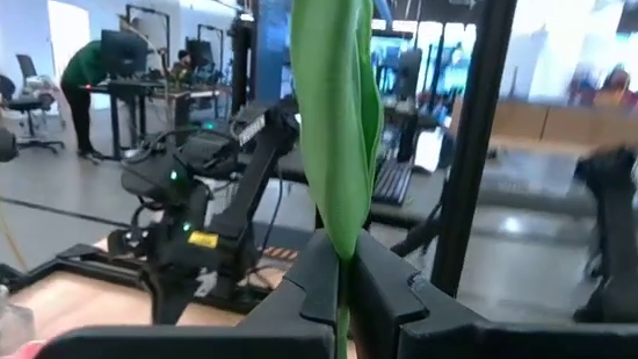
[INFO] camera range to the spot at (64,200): 366.3 centimetres
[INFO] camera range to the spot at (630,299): 51.6 centimetres
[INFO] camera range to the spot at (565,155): 189.0 centimetres
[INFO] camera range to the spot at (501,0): 45.7 centimetres
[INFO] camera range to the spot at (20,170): 439.7 centimetres
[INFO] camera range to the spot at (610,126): 187.8 centimetres
